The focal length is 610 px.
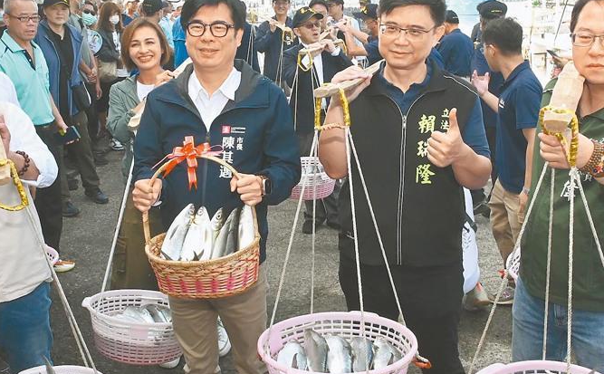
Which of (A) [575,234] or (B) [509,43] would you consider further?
(B) [509,43]

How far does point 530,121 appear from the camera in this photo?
4.22 metres

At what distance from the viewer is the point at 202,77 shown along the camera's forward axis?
9.80ft

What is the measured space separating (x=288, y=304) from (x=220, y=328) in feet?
2.72

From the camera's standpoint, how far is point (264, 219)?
10.7ft

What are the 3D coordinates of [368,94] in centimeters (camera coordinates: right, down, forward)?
(32, -44, 291)

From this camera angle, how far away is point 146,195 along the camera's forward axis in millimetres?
2800

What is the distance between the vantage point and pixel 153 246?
2.93 meters

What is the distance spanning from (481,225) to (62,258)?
4.71m

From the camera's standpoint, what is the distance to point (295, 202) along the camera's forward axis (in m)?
8.24

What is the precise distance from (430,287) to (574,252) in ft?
2.38

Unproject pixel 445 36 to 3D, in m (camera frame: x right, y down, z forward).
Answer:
(1.84, -1.93, 7.77)

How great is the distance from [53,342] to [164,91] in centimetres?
275

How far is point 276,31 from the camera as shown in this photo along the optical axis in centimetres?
820

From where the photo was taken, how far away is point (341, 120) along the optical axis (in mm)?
2900

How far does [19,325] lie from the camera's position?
3.02 meters

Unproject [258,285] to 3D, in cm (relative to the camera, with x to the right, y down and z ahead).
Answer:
(-22, 50, 309)

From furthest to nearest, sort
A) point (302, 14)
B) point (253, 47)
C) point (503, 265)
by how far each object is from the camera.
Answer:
point (253, 47) > point (302, 14) > point (503, 265)

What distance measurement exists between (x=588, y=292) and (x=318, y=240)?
4.44m

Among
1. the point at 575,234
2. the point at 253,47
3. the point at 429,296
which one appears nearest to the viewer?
the point at 575,234

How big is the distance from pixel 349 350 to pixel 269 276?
315cm

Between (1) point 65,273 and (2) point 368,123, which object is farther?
(1) point 65,273

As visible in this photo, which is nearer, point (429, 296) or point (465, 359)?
point (429, 296)
